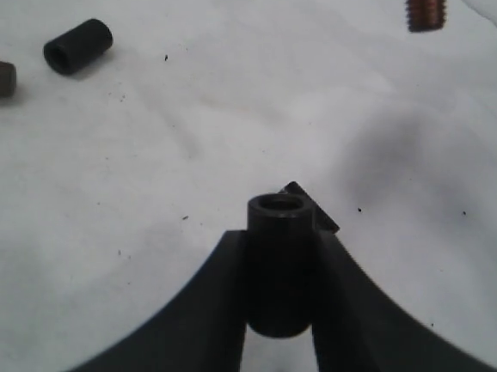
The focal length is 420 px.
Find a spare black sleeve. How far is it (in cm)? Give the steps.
Location: (78, 45)
Opposite edges: (48, 65), (110, 31)
Size in pixels = sqrt((110 - 48)^2 + (65 - 31)^2) = 71 px
Actual size: about 3.7 cm
Depth = focal length * actual size / size in pixels = 420 * 3.7 / 71 = 21.9 cm
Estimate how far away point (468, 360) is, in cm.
6.2
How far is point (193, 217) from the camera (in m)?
0.197
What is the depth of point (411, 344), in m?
0.067
